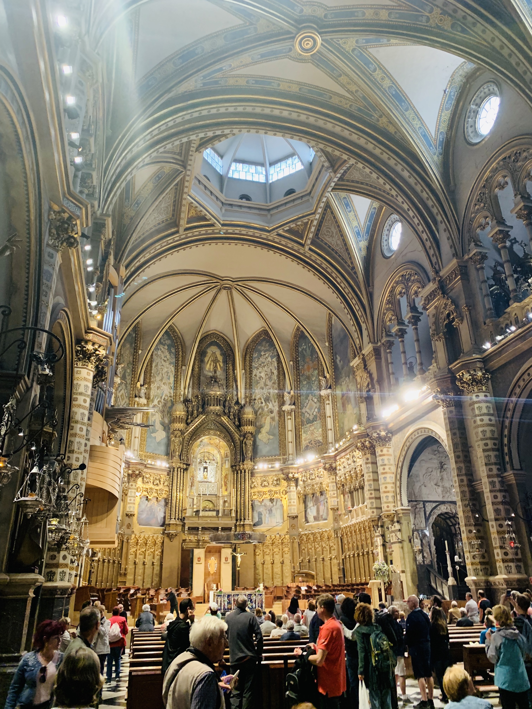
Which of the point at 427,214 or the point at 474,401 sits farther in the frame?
the point at 427,214

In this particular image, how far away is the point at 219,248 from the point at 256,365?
8598 mm

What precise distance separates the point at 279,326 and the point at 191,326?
5.10 meters

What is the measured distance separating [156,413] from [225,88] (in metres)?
17.6

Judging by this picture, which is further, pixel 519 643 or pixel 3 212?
pixel 3 212

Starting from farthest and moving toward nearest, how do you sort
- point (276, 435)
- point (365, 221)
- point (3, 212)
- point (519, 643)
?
1. point (276, 435)
2. point (365, 221)
3. point (3, 212)
4. point (519, 643)

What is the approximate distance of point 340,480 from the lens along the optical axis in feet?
83.2

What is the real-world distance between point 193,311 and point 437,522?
16.8m

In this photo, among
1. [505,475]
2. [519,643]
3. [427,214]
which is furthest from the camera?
[427,214]

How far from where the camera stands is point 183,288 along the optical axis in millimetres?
27953

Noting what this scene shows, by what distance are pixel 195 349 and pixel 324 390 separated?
803 centimetres

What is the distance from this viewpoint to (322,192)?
22484 mm

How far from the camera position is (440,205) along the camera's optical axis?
17406mm

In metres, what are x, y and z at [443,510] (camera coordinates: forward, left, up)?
(20.66, -6.84, -6.02)

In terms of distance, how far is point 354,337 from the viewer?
963 inches

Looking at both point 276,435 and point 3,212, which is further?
point 276,435

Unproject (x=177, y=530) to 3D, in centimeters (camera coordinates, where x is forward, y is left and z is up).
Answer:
(2708, 446, -892)

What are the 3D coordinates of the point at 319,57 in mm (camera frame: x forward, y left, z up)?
(16219, -1625, 8999)

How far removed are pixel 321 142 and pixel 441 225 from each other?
493 cm

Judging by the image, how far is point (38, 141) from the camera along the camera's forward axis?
742cm

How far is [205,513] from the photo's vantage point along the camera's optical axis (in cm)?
2834

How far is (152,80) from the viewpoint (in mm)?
15133

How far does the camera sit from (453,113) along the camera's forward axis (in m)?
17.1
